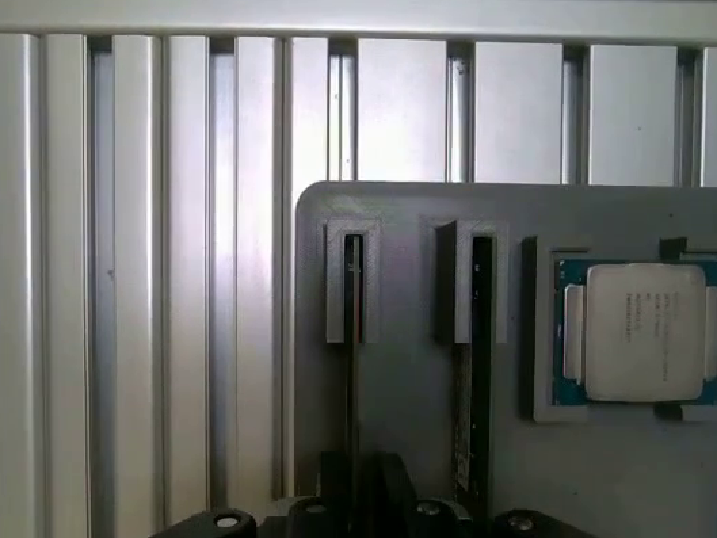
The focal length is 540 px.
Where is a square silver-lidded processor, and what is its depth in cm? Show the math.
Pixel: (644, 329)
Endpoints: (645, 263), (645, 401)
Apparent size = 401 - 263 = 138 px
True size: about 4.2 cm
Depth = focal length * true size / apparent size = 540 * 4.2 / 138 = 16.4 cm
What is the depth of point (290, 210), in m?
0.180
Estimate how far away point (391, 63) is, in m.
0.179
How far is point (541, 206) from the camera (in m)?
0.173
